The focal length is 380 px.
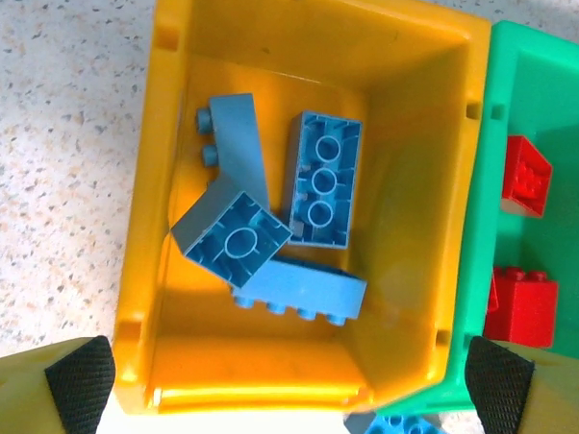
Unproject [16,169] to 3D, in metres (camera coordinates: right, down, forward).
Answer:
(-0.125, -0.022, 0.169)

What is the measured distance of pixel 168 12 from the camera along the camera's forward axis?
0.110 m

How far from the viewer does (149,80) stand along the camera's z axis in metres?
0.110

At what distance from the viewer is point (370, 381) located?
0.175m

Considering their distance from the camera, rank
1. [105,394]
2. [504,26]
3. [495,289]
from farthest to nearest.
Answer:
[495,289]
[504,26]
[105,394]

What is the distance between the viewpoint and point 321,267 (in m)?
0.193

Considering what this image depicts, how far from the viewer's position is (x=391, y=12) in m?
0.131

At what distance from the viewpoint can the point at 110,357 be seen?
0.305 ft

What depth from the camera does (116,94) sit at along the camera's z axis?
7.02 inches

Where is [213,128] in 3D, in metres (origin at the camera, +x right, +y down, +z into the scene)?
(-0.032, -0.038, 0.158)

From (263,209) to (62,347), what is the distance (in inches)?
3.24

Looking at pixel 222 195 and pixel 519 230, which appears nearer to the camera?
pixel 222 195

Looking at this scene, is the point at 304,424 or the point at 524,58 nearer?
the point at 524,58

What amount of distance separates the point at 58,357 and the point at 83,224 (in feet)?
0.383

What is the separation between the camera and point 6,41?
16.5 cm

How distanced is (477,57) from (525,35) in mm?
24

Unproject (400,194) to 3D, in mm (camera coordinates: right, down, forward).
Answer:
(50, -10, 170)

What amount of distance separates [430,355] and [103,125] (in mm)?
177

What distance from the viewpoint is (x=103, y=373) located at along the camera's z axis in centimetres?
8.9

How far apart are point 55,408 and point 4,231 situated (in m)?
0.133

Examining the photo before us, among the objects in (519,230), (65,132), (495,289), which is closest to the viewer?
(65,132)

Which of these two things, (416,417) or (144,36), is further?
(416,417)

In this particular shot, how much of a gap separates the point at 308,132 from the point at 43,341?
162 millimetres
